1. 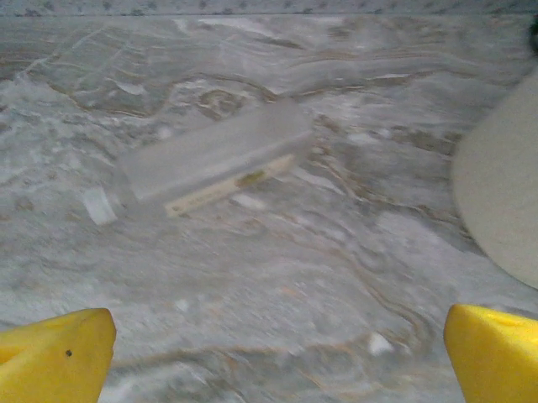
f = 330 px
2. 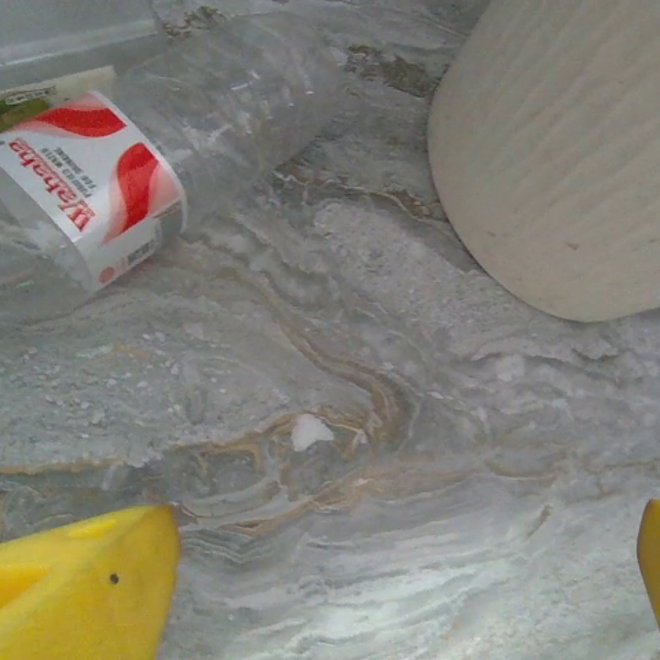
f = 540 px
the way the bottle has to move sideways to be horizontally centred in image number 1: right.
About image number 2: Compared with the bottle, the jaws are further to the right in the image.
